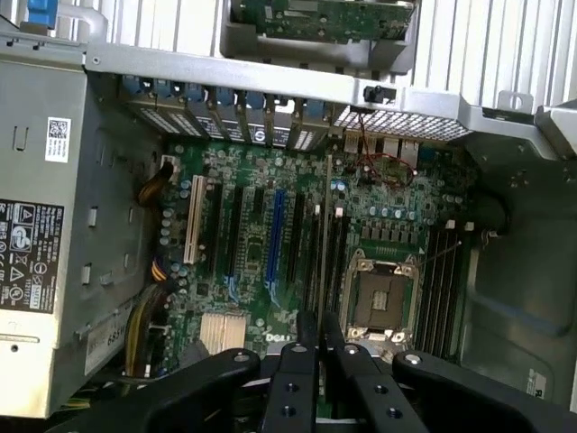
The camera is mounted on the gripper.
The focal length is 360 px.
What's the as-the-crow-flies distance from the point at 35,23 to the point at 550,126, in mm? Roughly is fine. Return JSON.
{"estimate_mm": 328}
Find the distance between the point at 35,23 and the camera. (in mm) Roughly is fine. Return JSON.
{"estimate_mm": 209}
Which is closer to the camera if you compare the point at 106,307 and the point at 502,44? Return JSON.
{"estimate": "point at 106,307"}
